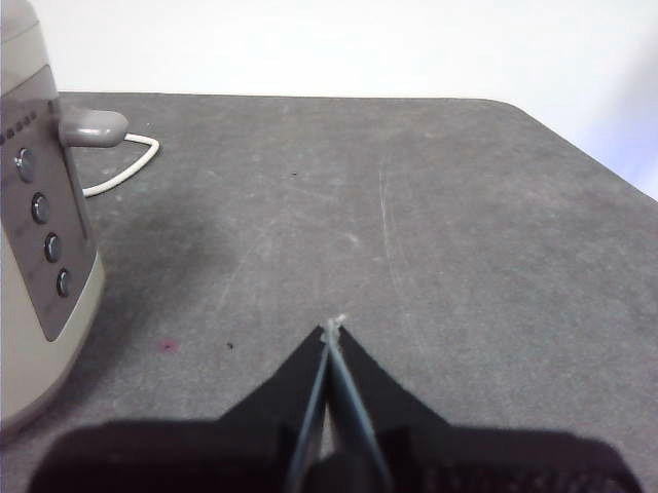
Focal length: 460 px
* **the lever at column 94, row 127 lateral position vs fingertips:** Left by 0.116 metres
* **the lever at column 94, row 127 approach depth from the jaw tips:** 0.114 metres
* **vertical error from the tool axis to the lever at column 94, row 127, wrist view:** Up by 0.044 metres
